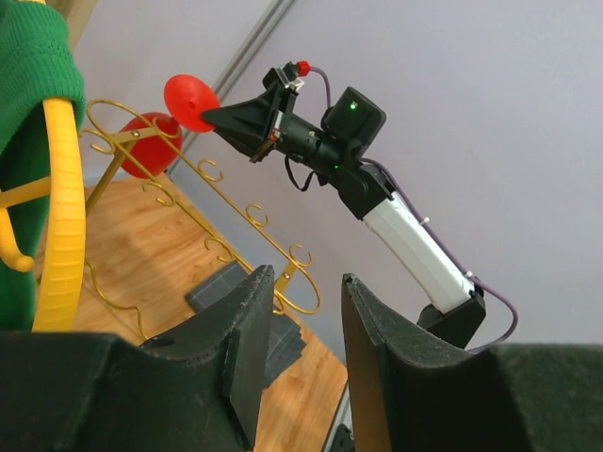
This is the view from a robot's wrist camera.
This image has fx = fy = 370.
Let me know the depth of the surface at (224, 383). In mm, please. 66 mm
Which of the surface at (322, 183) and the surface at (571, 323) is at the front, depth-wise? The surface at (322, 183)
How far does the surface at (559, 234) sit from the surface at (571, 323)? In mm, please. 203 mm
